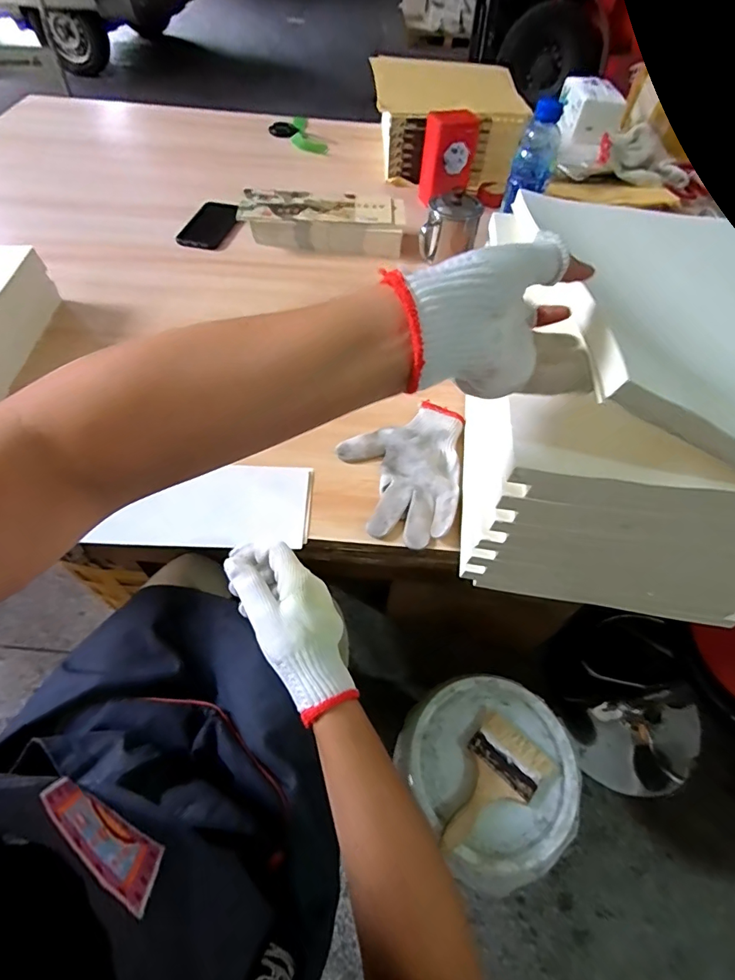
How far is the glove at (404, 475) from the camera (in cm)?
54.4
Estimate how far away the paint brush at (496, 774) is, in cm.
65.4
